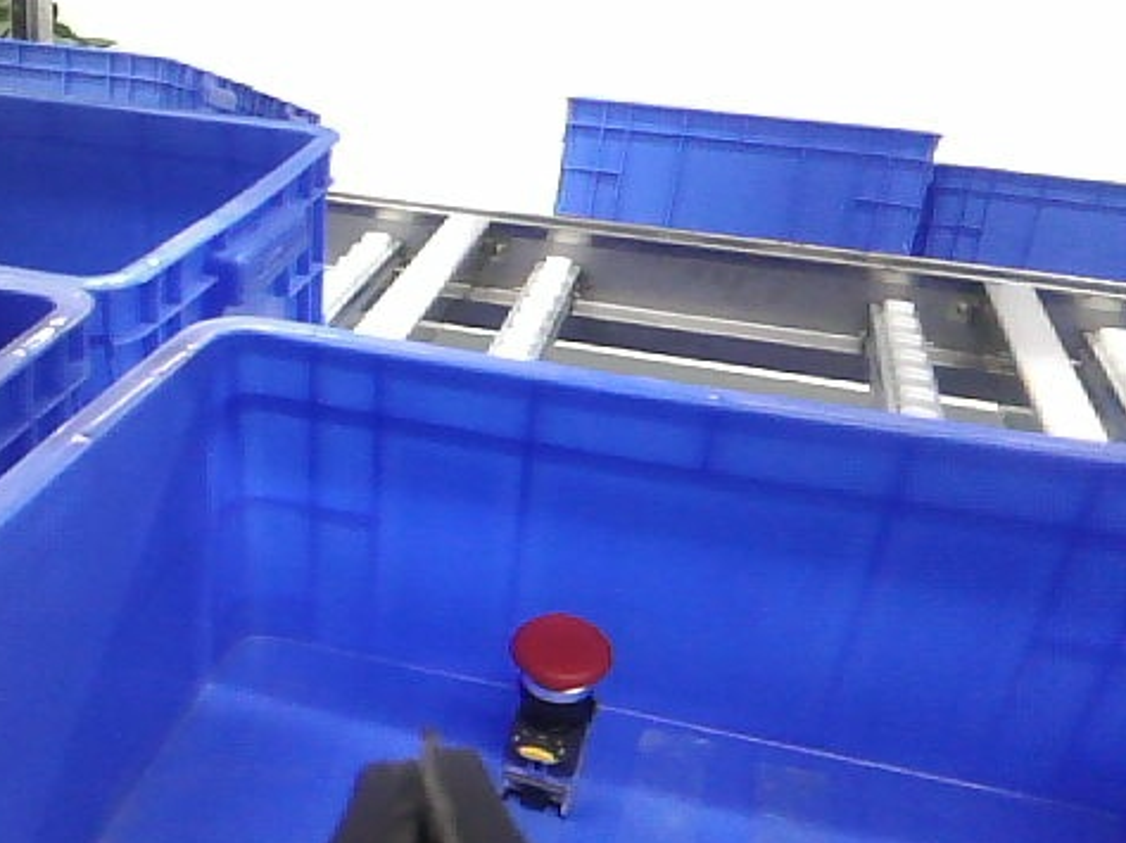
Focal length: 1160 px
Of the single red-capped button and the box, the camera is farther from the single red-capped button.
